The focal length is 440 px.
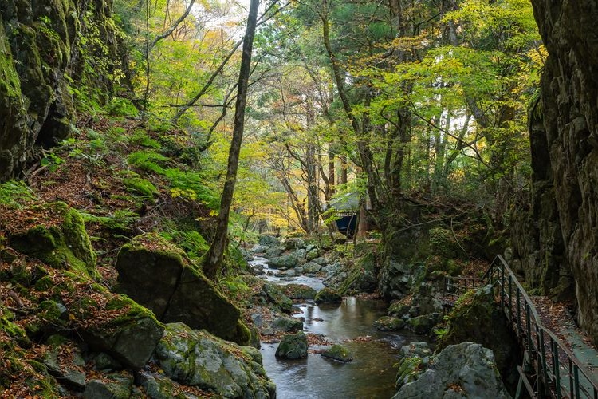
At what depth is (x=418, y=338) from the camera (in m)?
13.0

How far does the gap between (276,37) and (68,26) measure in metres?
6.84

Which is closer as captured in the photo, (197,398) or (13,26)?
(197,398)

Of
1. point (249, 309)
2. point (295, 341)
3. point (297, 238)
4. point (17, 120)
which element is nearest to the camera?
point (17, 120)

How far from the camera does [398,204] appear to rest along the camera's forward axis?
19281 millimetres

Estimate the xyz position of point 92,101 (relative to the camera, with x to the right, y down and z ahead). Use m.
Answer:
(-6.11, -2.88, 12.84)

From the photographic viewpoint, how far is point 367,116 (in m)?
20.9

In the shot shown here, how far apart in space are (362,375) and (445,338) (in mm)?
2172

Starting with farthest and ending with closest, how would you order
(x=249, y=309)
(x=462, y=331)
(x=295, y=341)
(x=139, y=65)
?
(x=139, y=65) → (x=249, y=309) → (x=295, y=341) → (x=462, y=331)

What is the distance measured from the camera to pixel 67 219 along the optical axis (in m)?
6.54

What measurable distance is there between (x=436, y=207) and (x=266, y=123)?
16.0m

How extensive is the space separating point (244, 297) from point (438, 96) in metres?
11.5

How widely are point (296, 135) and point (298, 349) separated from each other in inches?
594

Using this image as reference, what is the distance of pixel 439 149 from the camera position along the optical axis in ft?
70.9

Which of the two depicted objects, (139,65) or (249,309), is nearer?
(249,309)

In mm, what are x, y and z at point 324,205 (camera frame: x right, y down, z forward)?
(2099, 500, 36375)

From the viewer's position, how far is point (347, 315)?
1619 centimetres

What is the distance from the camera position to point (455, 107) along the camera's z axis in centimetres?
1684

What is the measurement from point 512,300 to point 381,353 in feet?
13.2

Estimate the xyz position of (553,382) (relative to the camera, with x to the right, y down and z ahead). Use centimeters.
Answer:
(358, 257, 612)

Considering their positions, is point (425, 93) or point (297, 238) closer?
point (425, 93)

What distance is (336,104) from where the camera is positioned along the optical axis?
2350 cm

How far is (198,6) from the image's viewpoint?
998 inches
